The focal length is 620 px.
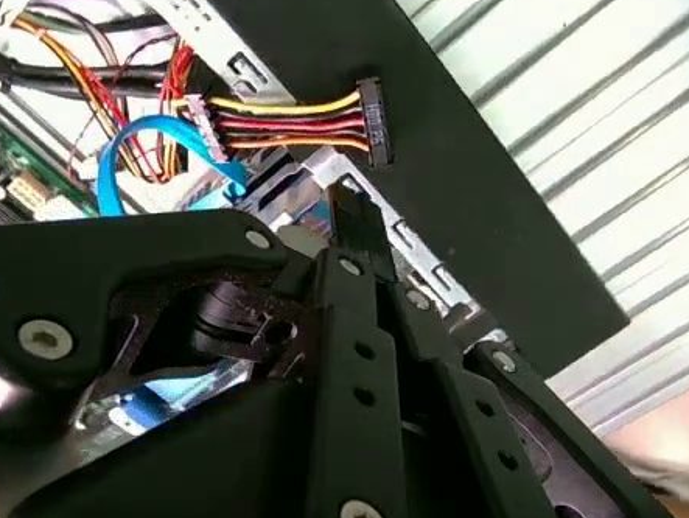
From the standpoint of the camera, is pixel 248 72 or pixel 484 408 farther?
pixel 248 72

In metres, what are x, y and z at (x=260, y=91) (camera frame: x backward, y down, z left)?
(-0.171, -0.047, 0.024)

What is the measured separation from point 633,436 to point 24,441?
853 millimetres

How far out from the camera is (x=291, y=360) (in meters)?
0.102

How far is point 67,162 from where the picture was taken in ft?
1.095

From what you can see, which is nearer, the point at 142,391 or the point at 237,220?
the point at 237,220

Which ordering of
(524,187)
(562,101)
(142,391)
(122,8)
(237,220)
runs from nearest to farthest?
(237,220) → (524,187) → (142,391) → (122,8) → (562,101)

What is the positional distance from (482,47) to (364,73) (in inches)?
7.75

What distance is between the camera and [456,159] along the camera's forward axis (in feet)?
0.598

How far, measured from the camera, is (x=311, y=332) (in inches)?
3.87

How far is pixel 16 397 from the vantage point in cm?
6.5

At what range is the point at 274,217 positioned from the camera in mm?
220

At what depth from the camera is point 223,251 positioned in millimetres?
106

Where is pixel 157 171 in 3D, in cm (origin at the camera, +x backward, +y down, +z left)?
(-28.7, -4.1, 8.8)

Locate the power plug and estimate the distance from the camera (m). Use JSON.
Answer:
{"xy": [372, 117], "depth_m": 0.158}

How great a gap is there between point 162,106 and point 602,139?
256 mm

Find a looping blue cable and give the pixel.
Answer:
(170, 126)

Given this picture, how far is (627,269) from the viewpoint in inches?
16.60

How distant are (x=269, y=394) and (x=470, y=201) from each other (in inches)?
4.66
